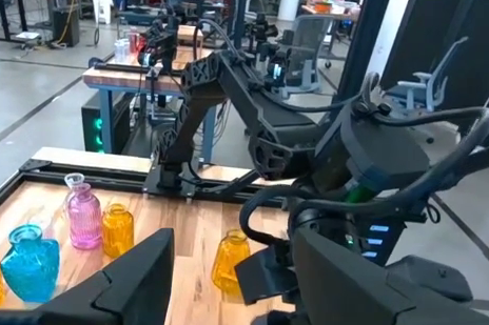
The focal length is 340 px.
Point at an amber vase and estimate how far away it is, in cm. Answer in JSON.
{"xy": [117, 218], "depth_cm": 63.5}
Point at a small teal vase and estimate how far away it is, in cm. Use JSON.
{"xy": [31, 262], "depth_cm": 50.2}
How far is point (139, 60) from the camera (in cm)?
158.1
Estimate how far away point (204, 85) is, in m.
0.53
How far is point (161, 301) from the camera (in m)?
0.09
